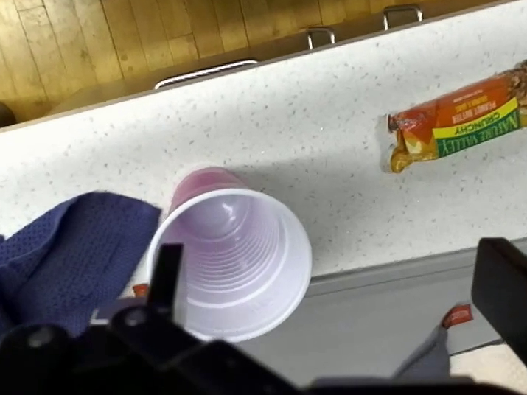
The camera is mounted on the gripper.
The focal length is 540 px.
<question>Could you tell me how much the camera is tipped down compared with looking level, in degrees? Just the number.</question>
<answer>70</answer>
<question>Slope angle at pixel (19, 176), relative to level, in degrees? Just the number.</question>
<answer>0</answer>
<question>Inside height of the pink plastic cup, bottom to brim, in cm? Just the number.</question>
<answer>11.5</answer>
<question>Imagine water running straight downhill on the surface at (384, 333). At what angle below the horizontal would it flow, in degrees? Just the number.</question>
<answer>0</answer>
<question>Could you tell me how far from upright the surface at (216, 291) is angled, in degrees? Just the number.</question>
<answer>11</answer>
